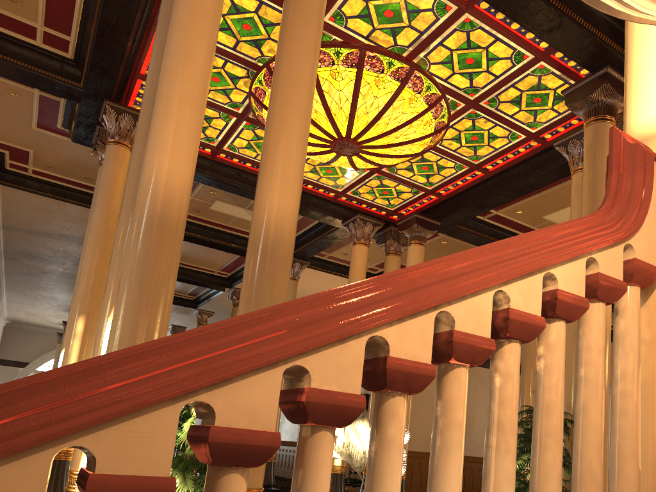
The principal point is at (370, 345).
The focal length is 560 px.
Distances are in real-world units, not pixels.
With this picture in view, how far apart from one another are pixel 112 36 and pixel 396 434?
7743 millimetres

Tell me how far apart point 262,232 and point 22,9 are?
5.56 meters

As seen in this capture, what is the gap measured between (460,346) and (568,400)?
6799 mm

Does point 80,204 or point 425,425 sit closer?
point 80,204

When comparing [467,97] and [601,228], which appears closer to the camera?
[601,228]

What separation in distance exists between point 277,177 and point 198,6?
130cm

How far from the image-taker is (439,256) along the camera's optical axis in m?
14.1

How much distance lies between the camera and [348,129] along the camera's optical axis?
7810 mm

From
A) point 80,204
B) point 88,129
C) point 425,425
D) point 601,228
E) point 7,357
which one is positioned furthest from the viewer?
point 7,357

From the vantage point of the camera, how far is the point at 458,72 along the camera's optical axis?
23.9 ft

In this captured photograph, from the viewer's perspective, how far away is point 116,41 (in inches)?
269

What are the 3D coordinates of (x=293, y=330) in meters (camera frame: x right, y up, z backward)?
(-0.11, 0.02, -0.81)

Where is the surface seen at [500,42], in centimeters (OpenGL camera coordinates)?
(150, 364, -670)

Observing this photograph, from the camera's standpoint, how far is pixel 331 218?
1156cm

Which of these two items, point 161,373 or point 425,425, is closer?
point 161,373

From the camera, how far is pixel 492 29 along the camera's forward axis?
21.1 ft

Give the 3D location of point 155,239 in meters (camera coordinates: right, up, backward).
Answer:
(-1.44, 0.70, -3.67)

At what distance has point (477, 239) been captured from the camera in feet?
39.5

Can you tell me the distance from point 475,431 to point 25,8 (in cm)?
1389

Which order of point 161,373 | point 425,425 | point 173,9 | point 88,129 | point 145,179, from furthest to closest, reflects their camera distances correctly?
1. point 425,425
2. point 88,129
3. point 173,9
4. point 145,179
5. point 161,373

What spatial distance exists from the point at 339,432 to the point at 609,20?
7.49 metres

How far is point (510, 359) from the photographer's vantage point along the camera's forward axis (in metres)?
1.06

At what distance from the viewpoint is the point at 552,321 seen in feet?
3.75
